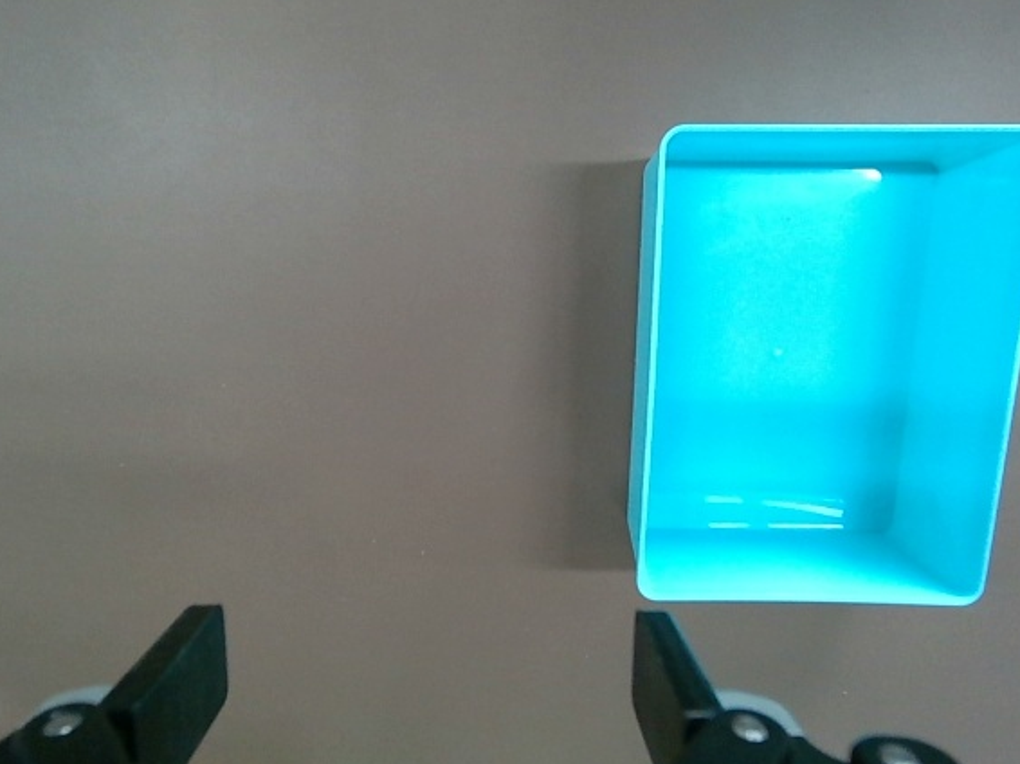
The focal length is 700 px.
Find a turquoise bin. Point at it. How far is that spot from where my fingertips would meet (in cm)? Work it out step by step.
Where the fingertips would meet: at (435, 626), depth ≈ 16.4 cm
Turquoise bin: at (835, 283), depth ≈ 54.1 cm
Ahead = object depth − fingertip depth = 54.1 − 16.4 = 37.7 cm
Right of the fingertips ≈ 28.6 cm
Down from the fingertips ≈ -12.9 cm
Straight-line distance = √(ahead² + right² + down²) = √(37.7² + 28.6² + (-12.9)²) = 49.0 cm
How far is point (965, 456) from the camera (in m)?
0.487
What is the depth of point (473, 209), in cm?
54.0
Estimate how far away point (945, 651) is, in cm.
59.6
